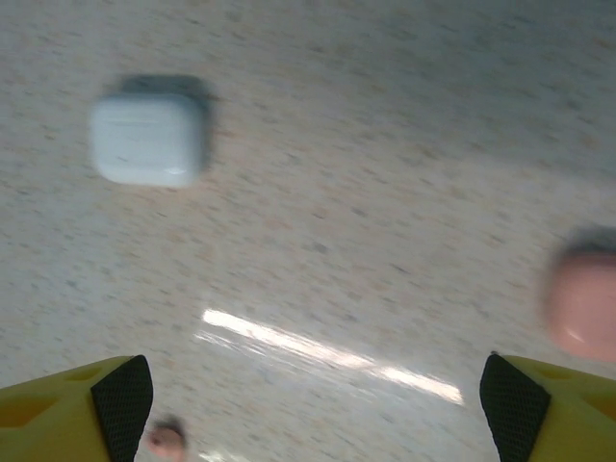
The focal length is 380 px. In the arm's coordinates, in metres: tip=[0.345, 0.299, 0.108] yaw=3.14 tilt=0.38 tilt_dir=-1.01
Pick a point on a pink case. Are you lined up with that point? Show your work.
Pink case: at (582, 302)
Going straight down, the gripper lands at: (355, 278)
Gap right in the picture ≈ 0.092 m
Gap up in the picture ≈ -0.001 m
Picture right, in the arm's axes = (cos(yaw), sin(yaw)) = (cos(3.14), sin(3.14)) = (-1.000, 0.002)
Picture up, in the arm's axes = (-sin(yaw), cos(yaw)) = (-0.002, -1.000)
Move = gap right × picture right + gap up × picture up = 0.092 × (-1.000, 0.002) + (-0.001) × (-0.002, -1.000) = (-0.092, 0.001) m
New position = tip + move = (0.345, 0.299) + (-0.092, 0.001) = (0.253, 0.300) m
Length of the move = √((-0.092)² + 0.001²) = 0.092 m
Lined up (within 0.02 m)? 0.092 ≥ 0.02, so no
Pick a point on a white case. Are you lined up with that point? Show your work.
White case: at (147, 140)
Going straight down, the gripper lands at: (355, 278)
Gap right in the picture ≈ -0.096 m
Gap up in the picture ≈ 0.069 m
Picture right, in the arm's axes = (cos(yaw), sin(yaw)) = (cos(3.14), sin(3.14)) = (-1.000, 0.002)
Picture up, in the arm's axes = (-sin(yaw), cos(yaw)) = (-0.002, -1.000)
Move = gap right × picture right + gap up × picture up = -0.096 × (-1.000, 0.002) + 0.069 × (-0.002, -1.000) = (0.096, -0.069) m
New position = tip + move = (0.345, 0.299) + (0.096, -0.069) = (0.441, 0.230) m
Length of the move = √(0.096² + (-0.069)²) = 0.118 m
Lined up (within 0.02 m)? 0.118 ≥ 0.02, so no
